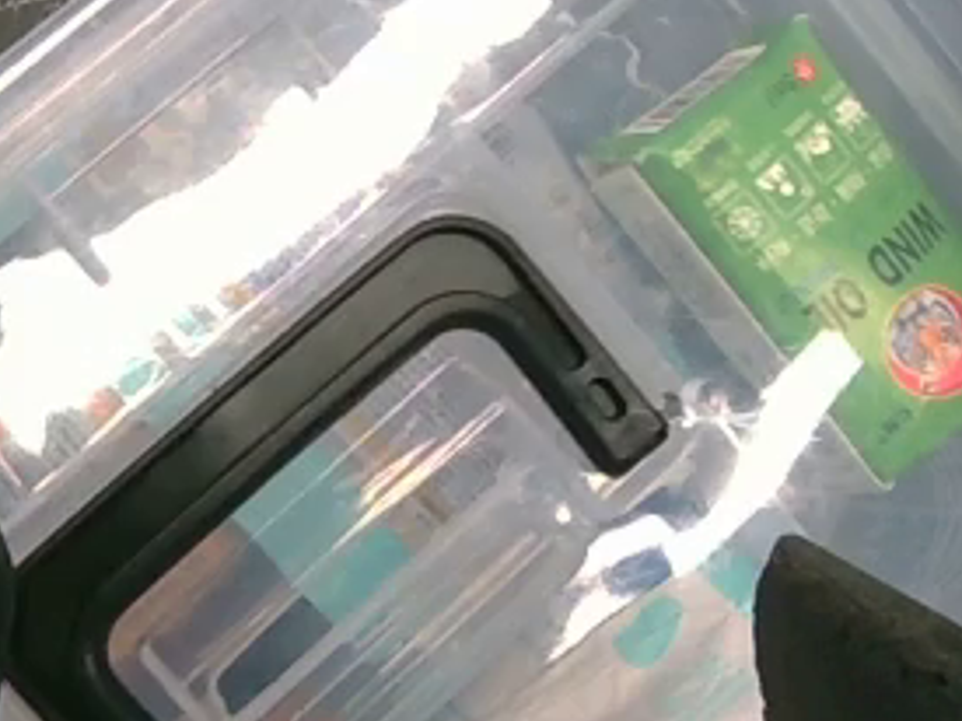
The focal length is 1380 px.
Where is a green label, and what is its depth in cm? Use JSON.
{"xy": [771, 162], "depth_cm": 17.8}
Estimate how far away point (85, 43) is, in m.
0.159
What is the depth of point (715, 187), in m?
0.177
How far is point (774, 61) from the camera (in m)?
0.179
